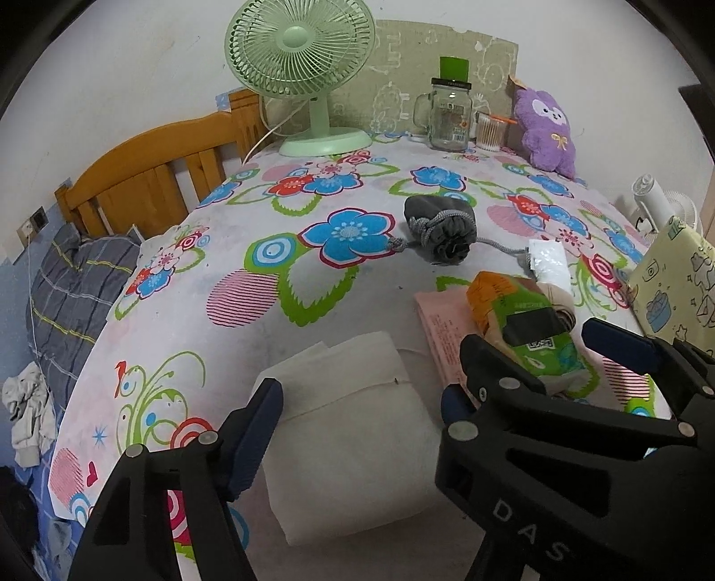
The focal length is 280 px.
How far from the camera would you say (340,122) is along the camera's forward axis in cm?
50.1

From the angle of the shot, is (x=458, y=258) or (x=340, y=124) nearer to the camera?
(x=458, y=258)

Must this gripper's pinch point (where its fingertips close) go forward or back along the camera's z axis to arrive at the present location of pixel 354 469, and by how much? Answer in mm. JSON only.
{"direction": "back", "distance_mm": 34}

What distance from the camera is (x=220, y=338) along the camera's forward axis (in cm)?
15.9

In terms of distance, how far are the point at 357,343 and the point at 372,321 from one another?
0.092 feet

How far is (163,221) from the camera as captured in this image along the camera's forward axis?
2.100 feet

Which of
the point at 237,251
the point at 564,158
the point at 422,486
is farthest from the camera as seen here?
the point at 564,158

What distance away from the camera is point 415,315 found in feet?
0.546

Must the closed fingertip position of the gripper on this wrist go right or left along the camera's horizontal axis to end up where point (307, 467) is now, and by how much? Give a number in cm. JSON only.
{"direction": "left", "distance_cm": 2.2}

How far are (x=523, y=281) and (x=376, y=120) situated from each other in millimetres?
536

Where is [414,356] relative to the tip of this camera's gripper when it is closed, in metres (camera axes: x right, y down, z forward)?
(0.030, -0.011, 0.017)

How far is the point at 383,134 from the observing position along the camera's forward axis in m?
0.500

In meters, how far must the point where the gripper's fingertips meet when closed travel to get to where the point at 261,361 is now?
0.059

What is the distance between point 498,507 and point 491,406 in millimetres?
30

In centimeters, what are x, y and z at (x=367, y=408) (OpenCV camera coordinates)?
(0.3, 4.1, 11.3)

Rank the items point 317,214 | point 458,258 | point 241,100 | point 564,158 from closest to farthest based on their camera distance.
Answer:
1. point 458,258
2. point 317,214
3. point 564,158
4. point 241,100

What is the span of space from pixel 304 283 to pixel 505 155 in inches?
20.00

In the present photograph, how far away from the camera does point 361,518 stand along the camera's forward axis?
8.4cm

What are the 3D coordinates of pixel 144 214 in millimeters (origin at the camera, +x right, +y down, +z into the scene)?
(-664, -301, 610)

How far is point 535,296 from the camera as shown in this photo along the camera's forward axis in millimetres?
136

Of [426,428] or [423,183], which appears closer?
[426,428]

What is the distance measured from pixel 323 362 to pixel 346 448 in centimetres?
4.5

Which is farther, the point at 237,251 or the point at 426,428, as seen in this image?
the point at 237,251

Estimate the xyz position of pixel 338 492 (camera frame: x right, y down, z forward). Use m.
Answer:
(-0.009, 0.070, 0.090)

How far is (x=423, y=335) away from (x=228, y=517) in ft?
0.442

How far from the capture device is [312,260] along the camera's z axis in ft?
0.675

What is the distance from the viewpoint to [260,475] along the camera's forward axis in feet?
0.345
